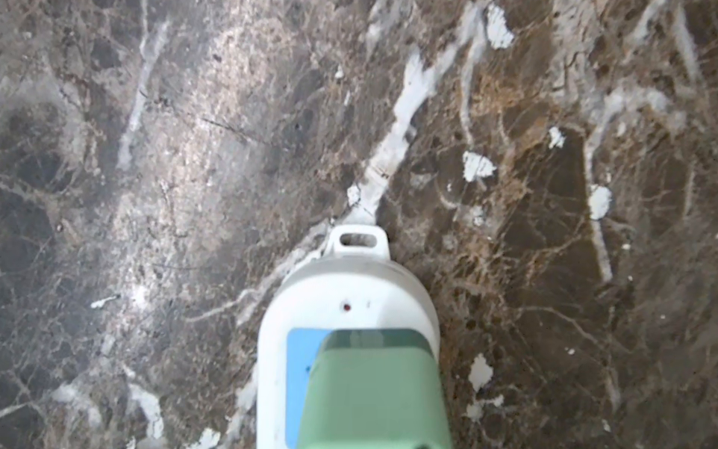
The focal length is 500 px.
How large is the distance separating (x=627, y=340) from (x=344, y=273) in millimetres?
95

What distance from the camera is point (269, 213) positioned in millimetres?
165

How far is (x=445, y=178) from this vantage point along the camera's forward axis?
158 millimetres

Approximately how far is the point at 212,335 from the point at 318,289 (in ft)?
0.18

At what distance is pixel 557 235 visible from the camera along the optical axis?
0.16 metres

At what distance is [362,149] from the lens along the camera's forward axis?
160 millimetres

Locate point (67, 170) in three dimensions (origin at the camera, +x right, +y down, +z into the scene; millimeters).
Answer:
(-97, -17, 171)

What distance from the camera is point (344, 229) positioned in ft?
0.54

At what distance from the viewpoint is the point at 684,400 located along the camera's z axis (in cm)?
15.7

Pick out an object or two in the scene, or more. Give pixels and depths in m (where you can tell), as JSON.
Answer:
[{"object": "plug", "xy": [374, 407]}, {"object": "strip", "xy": [348, 291], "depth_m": 0.136}]

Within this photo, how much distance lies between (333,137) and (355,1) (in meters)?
0.04

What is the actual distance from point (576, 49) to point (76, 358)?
19.1 centimetres

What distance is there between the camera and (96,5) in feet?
0.54

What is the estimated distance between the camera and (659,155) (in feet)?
0.49

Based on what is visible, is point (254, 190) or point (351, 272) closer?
point (351, 272)

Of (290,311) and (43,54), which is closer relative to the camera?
(290,311)

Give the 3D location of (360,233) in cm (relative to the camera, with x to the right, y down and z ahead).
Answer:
(0.1, 0.3, 16.3)
